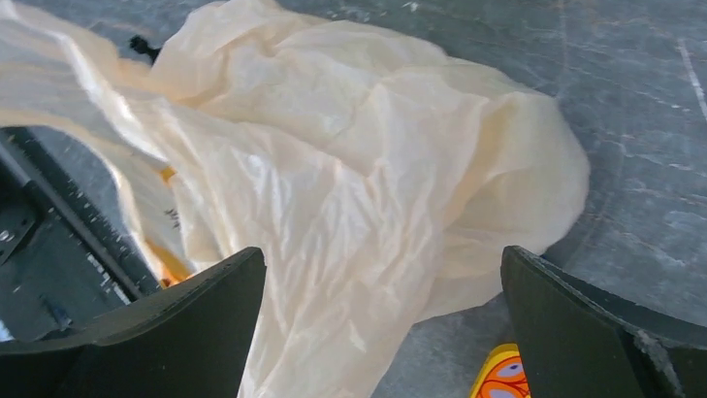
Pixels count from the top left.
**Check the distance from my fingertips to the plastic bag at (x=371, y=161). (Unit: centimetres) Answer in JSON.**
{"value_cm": 5.8}

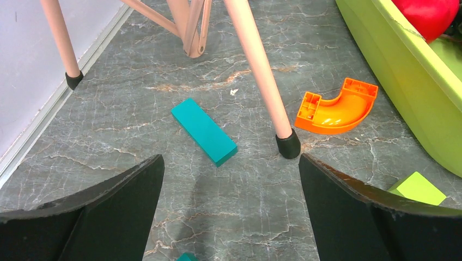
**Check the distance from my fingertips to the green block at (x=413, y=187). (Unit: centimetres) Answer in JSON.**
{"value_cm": 13.9}

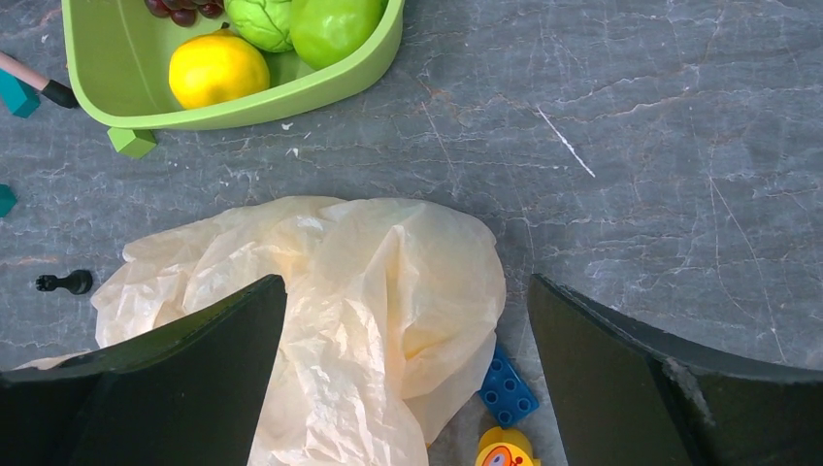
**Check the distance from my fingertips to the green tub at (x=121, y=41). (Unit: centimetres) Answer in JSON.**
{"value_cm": 38.1}

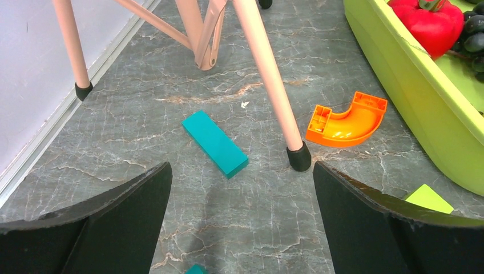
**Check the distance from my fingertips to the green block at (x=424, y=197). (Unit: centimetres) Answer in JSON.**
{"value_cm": 14.5}

